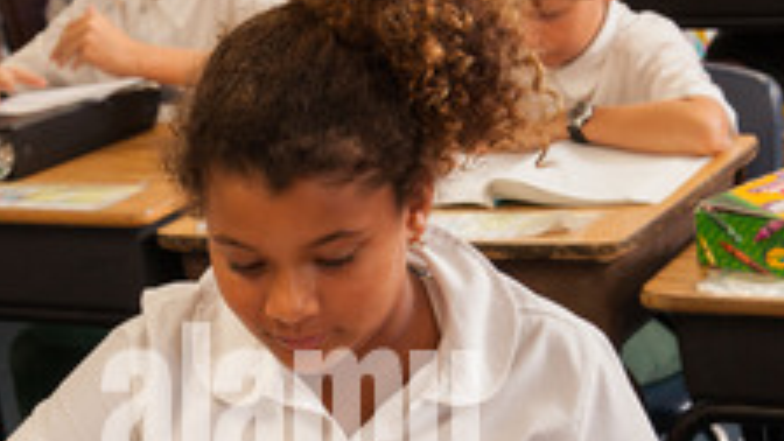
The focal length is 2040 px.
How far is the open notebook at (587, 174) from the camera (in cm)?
243.0
